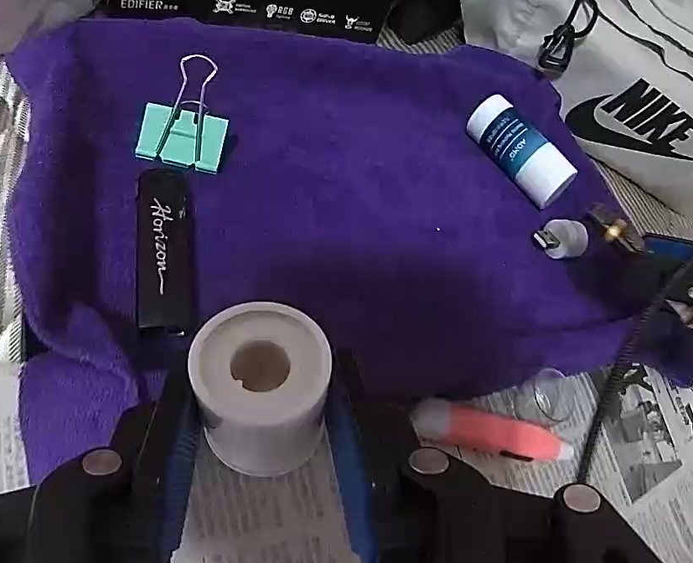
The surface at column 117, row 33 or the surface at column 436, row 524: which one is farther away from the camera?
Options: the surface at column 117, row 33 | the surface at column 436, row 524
the surface at column 117, row 33
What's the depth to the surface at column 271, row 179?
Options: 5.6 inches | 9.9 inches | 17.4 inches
9.9 inches
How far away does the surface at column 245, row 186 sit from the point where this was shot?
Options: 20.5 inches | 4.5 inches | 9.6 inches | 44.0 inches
9.6 inches
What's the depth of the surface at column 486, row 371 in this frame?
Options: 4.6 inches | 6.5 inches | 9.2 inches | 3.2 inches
9.2 inches
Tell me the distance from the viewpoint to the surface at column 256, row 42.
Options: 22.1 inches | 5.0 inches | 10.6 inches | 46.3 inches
10.6 inches
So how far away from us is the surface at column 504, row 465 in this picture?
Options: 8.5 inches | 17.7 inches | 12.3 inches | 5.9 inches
8.5 inches
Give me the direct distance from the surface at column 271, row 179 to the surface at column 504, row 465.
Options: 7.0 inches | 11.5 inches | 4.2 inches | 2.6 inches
7.0 inches
